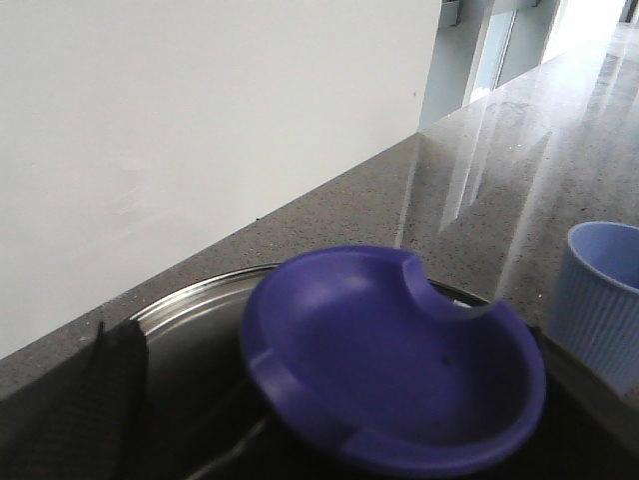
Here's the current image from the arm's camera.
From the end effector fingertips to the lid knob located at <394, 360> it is 0.8 inches.
